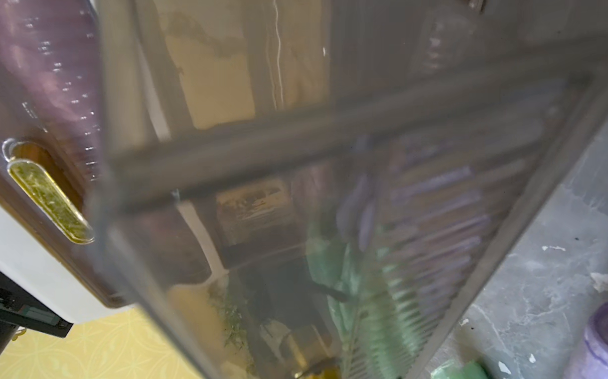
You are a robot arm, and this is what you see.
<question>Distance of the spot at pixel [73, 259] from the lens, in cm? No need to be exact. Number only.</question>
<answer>19</answer>
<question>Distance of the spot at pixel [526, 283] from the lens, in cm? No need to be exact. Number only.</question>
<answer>17</answer>
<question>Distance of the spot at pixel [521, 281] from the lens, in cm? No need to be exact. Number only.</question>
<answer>17</answer>
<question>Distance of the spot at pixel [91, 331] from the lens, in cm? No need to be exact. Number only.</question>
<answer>77</answer>
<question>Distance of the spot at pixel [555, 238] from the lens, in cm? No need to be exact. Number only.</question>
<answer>15</answer>
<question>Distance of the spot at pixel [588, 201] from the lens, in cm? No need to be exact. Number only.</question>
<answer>13</answer>
